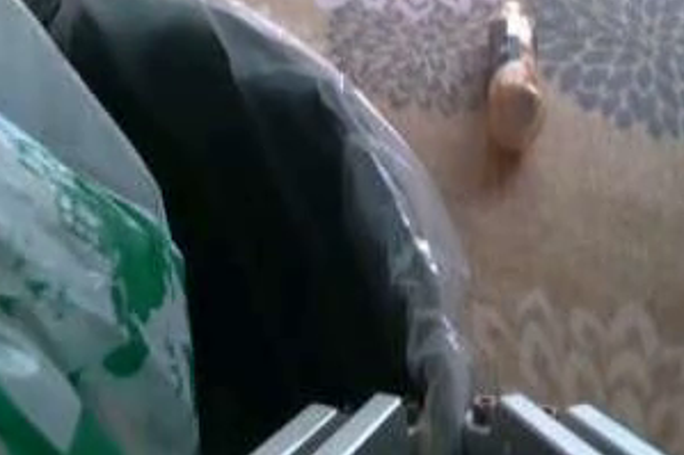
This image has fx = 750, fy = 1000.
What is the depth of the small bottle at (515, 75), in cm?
90.1
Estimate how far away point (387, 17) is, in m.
1.05
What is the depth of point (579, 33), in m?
1.04
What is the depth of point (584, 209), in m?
0.79
